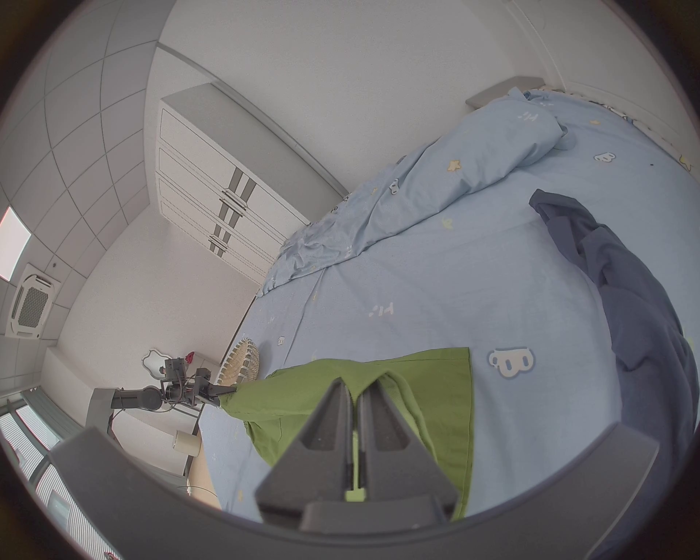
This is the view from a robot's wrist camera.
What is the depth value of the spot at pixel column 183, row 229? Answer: Roughly 73.0 inches.
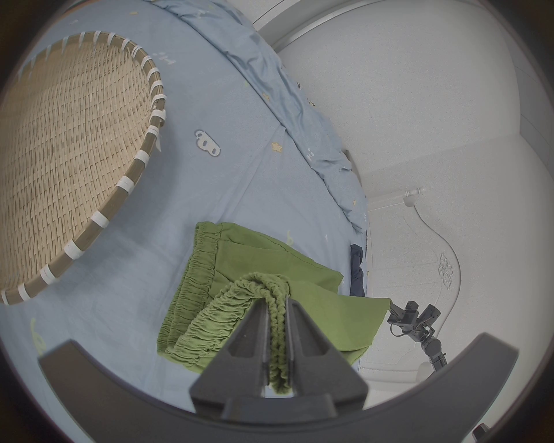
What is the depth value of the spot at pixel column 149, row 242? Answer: Roughly 5.2 inches.
